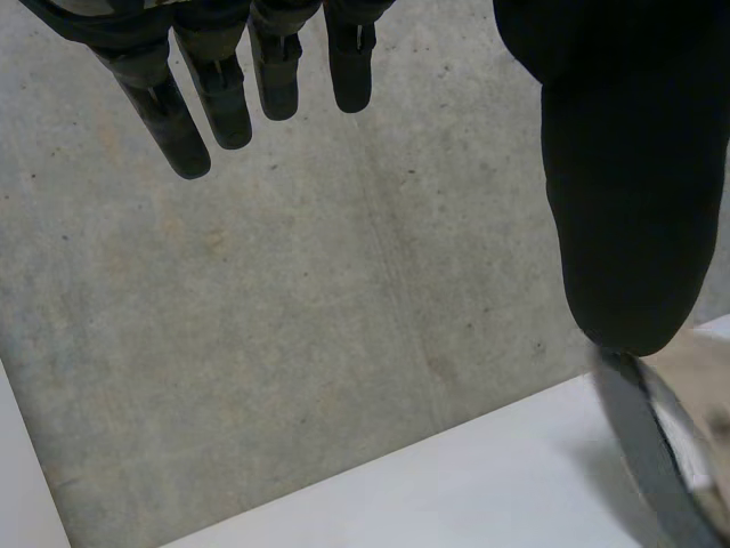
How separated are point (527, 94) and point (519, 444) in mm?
577

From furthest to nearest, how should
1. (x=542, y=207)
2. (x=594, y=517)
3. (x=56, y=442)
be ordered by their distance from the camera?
(x=542, y=207) > (x=56, y=442) > (x=594, y=517)

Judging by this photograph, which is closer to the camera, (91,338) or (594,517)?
(594,517)

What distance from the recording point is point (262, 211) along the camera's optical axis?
2.243 ft

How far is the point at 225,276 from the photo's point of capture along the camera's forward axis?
67.4cm

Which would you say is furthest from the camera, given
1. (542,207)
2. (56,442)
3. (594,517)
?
(542,207)

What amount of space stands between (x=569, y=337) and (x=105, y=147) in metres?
0.81

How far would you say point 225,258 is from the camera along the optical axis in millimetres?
673

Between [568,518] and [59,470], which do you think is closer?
[568,518]

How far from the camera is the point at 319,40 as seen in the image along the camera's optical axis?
0.70 m

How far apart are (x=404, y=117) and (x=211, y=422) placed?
1.859ft

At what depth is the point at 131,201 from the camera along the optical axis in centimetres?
64.7

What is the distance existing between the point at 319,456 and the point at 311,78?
0.59 metres

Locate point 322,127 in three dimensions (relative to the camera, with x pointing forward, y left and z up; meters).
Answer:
(0.701, 0.069, 0.236)

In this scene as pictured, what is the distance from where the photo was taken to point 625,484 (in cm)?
52.6

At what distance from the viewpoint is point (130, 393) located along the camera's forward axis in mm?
649

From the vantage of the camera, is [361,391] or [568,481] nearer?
[568,481]

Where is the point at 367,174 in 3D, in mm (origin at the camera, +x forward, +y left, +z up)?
(716, -3, 166)

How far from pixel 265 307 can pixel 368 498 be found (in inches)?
12.31

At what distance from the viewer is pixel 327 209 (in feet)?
2.31

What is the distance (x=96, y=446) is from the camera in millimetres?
641

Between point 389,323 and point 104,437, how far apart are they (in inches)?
17.85

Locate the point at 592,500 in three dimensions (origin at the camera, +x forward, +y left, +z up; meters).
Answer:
(0.518, -0.265, -0.260)
